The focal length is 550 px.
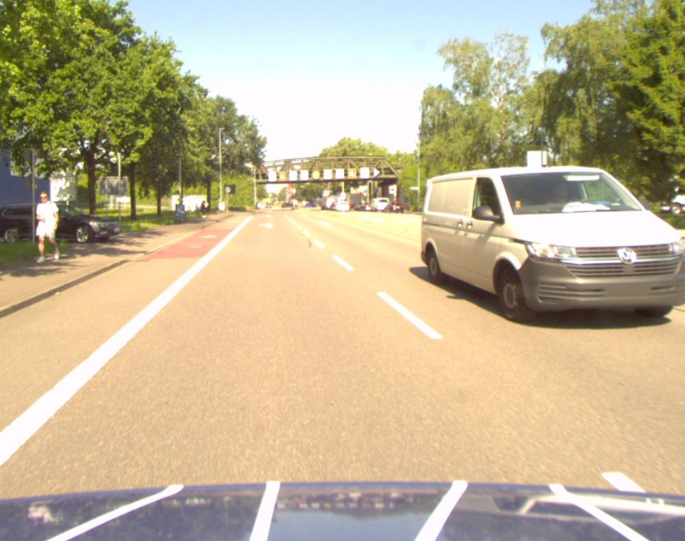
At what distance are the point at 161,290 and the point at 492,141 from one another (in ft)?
171

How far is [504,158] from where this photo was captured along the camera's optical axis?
5762 cm

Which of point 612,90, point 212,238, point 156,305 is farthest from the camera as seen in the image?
point 612,90

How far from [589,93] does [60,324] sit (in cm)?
3386

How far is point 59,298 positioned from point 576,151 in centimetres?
3185

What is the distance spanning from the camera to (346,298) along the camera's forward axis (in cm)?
956

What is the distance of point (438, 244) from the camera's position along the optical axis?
9361 millimetres

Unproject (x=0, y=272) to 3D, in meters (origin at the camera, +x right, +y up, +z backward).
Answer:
(-8.01, -0.06, -12.02)

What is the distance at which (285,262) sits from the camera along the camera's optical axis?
14.7 metres

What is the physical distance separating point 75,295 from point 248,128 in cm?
6215

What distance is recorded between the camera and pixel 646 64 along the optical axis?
97.4ft

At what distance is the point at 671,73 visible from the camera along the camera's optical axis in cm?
2852

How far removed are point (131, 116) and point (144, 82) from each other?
6.02 ft

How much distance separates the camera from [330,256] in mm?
16174

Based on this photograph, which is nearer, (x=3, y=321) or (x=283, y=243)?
(x=3, y=321)

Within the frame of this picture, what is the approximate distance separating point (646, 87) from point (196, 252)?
24.2 meters

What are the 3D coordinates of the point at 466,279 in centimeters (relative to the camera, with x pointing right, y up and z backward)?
(174, -10, -849)

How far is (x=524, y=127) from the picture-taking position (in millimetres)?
51423

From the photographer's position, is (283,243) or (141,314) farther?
(283,243)

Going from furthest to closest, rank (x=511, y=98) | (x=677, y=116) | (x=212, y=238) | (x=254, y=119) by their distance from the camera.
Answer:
(x=254, y=119) > (x=511, y=98) > (x=677, y=116) > (x=212, y=238)

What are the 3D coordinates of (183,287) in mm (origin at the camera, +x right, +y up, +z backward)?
(-3241, -337, -10808)

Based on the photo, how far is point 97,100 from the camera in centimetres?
2661
